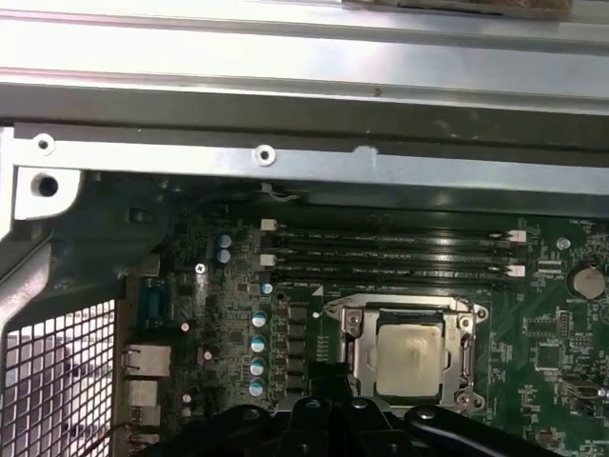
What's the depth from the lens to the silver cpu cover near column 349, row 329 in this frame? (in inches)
I'd estimate 9.1 inches.
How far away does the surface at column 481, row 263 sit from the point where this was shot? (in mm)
I'd estimate 234 millimetres.
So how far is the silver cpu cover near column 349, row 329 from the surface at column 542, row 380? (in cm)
12.9 centimetres or so.
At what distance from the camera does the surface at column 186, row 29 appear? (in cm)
25.9 centimetres.
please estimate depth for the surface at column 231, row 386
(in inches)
Around 9.1 inches.
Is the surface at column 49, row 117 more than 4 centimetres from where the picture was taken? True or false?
true
